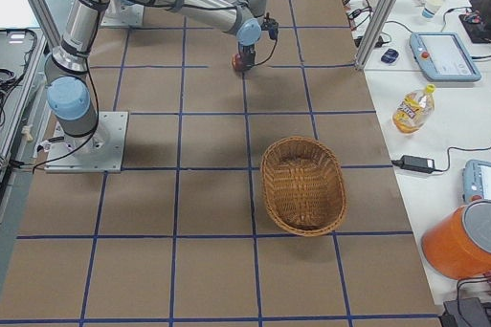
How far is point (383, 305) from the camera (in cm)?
95.7
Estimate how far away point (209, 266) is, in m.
1.02
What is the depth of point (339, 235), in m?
1.06
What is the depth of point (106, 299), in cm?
97.4
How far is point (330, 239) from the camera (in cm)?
105.3
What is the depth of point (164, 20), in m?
1.56
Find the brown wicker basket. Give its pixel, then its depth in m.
(304, 185), 1.119 m
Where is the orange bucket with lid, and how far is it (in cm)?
(474, 239), 91.7 cm
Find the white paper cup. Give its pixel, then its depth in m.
(432, 4), 1.627 m
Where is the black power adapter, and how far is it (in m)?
(426, 165), 1.251 m
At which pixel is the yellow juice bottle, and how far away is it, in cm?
(412, 113), 127.3 cm
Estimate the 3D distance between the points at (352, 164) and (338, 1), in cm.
91.1
